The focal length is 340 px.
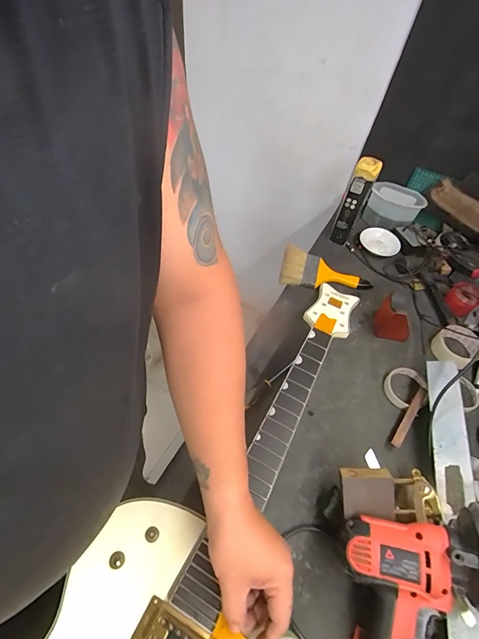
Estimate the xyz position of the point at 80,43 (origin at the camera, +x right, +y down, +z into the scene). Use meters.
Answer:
(-0.077, -0.133, 0.162)

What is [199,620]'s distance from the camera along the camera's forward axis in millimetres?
368

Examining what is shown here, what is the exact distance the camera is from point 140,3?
0.589 ft

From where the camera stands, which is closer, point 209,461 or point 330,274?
point 209,461

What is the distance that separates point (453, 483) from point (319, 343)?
29.6 cm

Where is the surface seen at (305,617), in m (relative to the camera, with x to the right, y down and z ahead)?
(0.092, 0.413, 0.466)

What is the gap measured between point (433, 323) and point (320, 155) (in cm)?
59.2

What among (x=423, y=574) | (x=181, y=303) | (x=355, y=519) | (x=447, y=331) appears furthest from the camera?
(x=447, y=331)

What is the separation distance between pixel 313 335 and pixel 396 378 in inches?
8.18

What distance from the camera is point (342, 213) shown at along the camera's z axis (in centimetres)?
84.2

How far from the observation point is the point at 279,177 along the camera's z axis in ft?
3.545

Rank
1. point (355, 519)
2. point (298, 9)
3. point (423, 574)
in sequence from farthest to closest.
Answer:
point (298, 9) → point (355, 519) → point (423, 574)

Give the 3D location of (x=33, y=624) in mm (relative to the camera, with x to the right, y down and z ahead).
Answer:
(-292, 433, 477)

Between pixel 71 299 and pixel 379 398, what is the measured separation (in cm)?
61.8

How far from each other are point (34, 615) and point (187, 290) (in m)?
0.538

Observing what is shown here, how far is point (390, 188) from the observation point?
914 millimetres

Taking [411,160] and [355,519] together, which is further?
[411,160]

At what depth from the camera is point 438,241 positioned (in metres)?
0.899

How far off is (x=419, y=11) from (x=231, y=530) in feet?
3.346

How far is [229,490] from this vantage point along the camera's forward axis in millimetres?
360

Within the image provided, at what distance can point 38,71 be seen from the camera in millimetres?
151

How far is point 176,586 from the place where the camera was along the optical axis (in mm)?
387

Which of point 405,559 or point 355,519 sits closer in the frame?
point 405,559
